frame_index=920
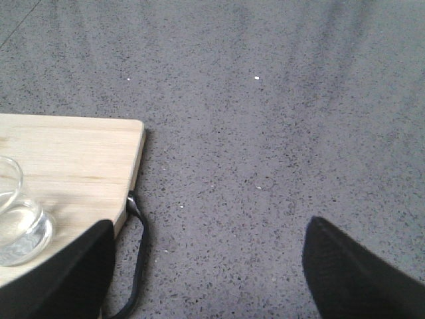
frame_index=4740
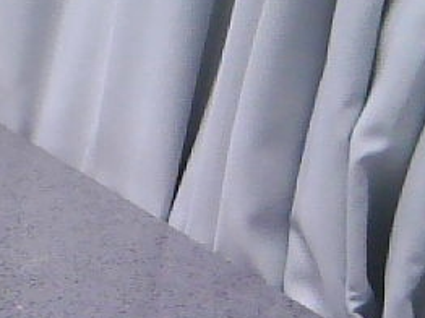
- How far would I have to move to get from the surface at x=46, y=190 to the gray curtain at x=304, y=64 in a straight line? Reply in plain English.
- Straight-line distance, the surface at x=46, y=190 to the gray curtain at x=304, y=64: 24.4 centimeters.
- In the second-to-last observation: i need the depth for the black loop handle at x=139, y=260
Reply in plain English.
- Seen from the camera, the black loop handle at x=139, y=260 lies at a depth of 23.4 centimeters.
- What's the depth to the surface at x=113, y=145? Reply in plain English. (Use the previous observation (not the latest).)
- The depth of the surface at x=113, y=145 is 29.3 centimeters.
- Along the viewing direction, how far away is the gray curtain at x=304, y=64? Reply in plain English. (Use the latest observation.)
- The gray curtain at x=304, y=64 appears at a camera distance of 58.3 centimeters.
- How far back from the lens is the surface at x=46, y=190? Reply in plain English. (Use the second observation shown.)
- The surface at x=46, y=190 has a depth from the camera of 67.4 centimeters.
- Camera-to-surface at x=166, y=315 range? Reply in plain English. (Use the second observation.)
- The distance from the camera to the surface at x=166, y=315 is 53.8 centimeters.
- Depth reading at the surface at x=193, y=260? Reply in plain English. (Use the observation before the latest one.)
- The range from the camera to the surface at x=193, y=260 is 24.4 centimeters.
